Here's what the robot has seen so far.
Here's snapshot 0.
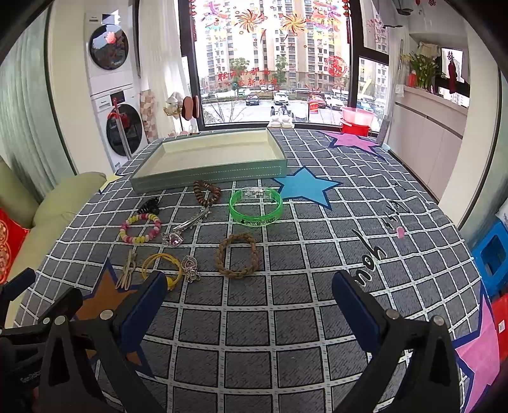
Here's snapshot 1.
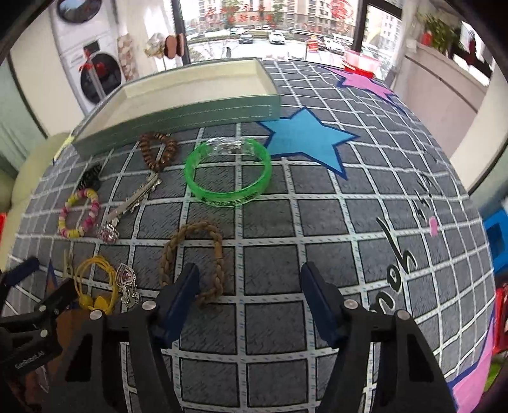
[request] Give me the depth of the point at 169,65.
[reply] Looks like 132.9 centimetres.
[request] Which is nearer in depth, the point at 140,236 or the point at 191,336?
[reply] The point at 191,336, by the look of it.
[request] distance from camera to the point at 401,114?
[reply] I'd say 25.5 centimetres.
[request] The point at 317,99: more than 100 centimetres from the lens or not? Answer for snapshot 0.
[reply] Yes
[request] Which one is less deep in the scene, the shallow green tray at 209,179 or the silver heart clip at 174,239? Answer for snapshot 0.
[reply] It looks like the silver heart clip is nearer.
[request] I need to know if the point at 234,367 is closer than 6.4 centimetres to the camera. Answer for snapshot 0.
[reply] No
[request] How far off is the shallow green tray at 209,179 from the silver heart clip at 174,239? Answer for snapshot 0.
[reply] The distance is about 13.9 centimetres.
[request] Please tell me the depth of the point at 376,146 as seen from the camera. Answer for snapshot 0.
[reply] That's 48.0 centimetres.
